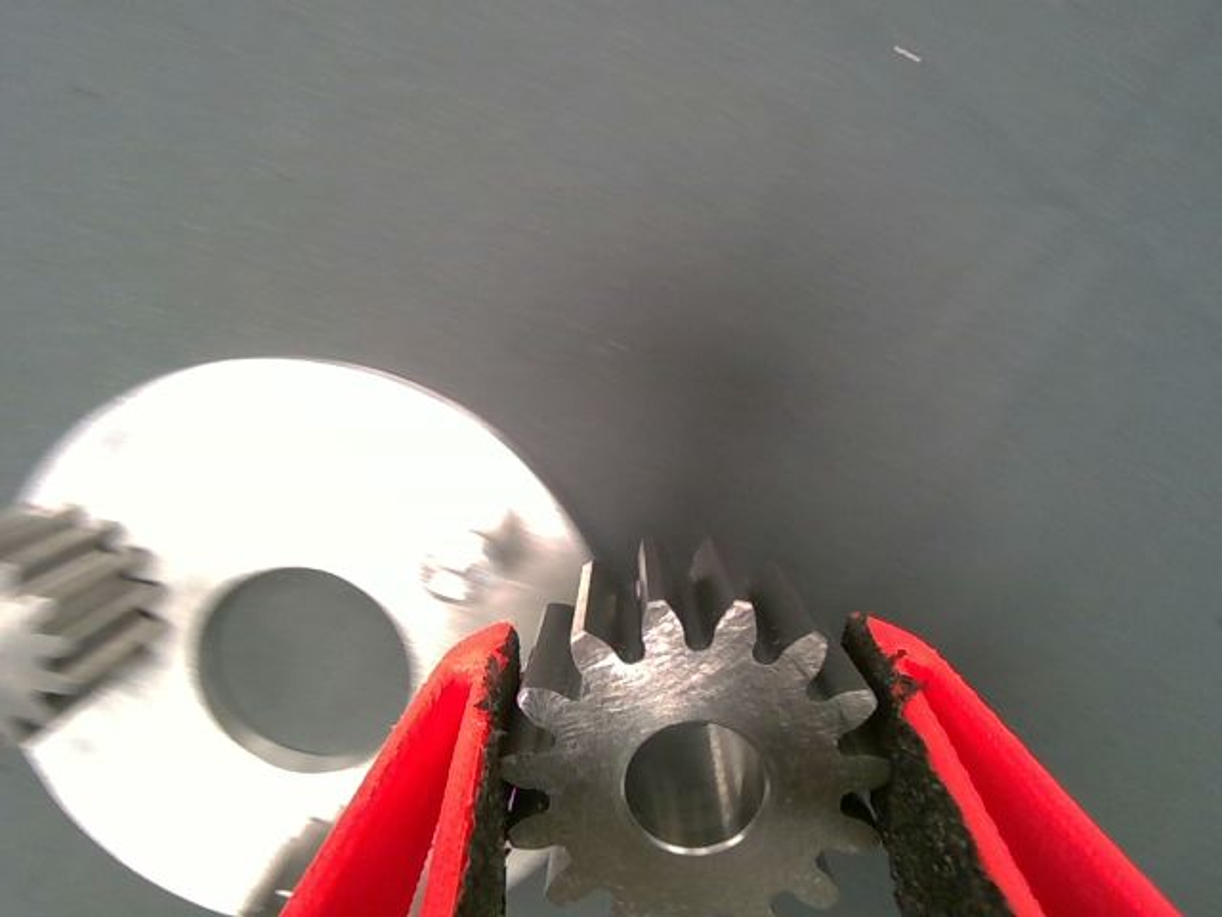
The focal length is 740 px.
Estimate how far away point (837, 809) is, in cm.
7.8
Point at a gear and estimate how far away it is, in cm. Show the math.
Location: (694, 711)
Edges: (514, 729), (852, 729)
Size in the image = 852 - 514 = 338 px
Real size ≈ 3.6 cm
Depth = focal length * real size / size in the image = 740 * 3.6 / 338 = 7.9 cm
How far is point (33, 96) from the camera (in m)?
0.146
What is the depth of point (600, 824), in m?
0.079
